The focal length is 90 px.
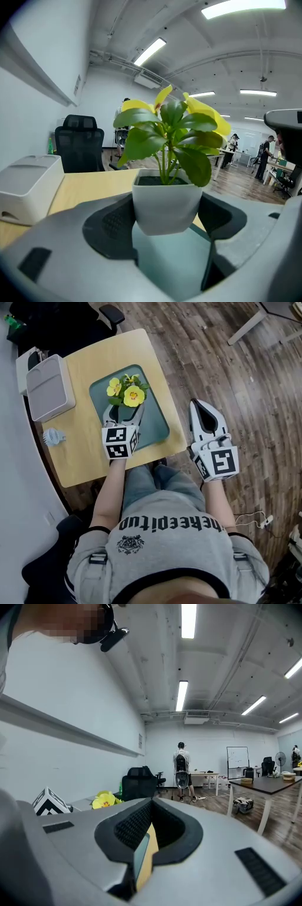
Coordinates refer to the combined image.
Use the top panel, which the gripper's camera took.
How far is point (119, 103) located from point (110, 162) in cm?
240.4

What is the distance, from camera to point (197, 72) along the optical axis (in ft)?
8.528

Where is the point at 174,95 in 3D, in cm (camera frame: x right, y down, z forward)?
(110.3, -283.9, 399.2)

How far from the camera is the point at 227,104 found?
432.4cm

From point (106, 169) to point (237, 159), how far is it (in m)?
7.293

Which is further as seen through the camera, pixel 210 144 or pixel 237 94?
pixel 237 94

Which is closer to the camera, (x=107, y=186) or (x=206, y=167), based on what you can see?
(x=206, y=167)

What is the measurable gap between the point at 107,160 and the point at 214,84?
534.5cm

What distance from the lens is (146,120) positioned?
6.4 centimetres

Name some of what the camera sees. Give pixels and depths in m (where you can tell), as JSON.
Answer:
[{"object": "white box", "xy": [20, 185]}, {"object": "small white pot", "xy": [166, 203], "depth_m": 0.062}, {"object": "black office chair", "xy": [79, 147]}, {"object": "tray", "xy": [170, 257]}]

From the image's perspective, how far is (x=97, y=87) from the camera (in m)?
2.736

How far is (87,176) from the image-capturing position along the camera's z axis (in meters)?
0.339

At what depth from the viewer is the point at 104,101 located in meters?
3.047

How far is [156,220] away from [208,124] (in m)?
0.088

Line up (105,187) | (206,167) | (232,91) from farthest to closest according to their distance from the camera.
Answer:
(232,91)
(105,187)
(206,167)

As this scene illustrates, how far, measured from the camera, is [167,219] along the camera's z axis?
0.063 meters

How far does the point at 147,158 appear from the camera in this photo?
3098 millimetres

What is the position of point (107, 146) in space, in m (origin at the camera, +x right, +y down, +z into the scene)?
(-1.817, -0.181, 3.659)
